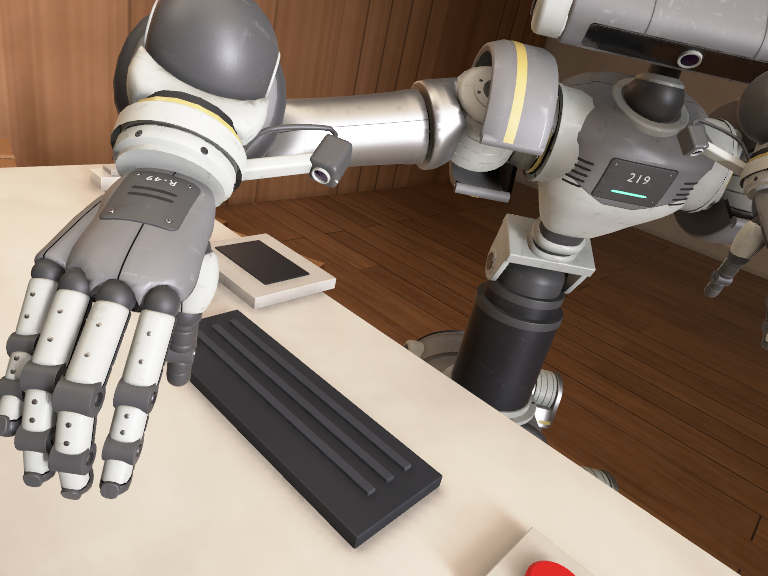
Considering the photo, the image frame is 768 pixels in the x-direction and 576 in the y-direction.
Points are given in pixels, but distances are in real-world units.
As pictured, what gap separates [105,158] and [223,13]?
9.183 feet

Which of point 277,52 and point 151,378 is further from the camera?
point 277,52

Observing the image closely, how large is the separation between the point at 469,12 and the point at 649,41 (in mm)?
4018

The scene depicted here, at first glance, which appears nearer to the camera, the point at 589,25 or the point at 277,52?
the point at 277,52

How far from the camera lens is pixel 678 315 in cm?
327.7

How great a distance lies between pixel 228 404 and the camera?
0.67 metres

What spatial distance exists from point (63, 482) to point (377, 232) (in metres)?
3.30

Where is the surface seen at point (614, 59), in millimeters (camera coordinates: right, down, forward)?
(1968, -1951, 4748)

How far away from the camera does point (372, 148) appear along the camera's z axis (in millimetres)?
649

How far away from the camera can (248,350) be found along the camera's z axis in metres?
0.77

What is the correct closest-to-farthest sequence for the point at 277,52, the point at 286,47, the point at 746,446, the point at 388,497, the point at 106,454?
the point at 106,454 → the point at 277,52 → the point at 388,497 → the point at 746,446 → the point at 286,47

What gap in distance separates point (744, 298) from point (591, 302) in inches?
55.82

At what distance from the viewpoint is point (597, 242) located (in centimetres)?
426.9

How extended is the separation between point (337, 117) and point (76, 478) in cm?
49.3

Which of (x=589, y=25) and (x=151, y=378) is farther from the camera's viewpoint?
(x=589, y=25)

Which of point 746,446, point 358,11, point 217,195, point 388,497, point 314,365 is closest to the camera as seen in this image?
point 217,195

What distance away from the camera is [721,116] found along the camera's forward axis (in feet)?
2.52

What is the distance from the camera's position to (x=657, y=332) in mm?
2997

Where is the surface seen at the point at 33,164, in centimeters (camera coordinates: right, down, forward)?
(-158.0, -55.7, 250.7)

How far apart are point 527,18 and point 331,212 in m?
2.63

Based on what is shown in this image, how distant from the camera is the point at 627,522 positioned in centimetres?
65.9

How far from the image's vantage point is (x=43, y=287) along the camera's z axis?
0.740 feet

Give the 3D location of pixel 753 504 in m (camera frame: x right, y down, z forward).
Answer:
(1.256, 0.736, 1.890)
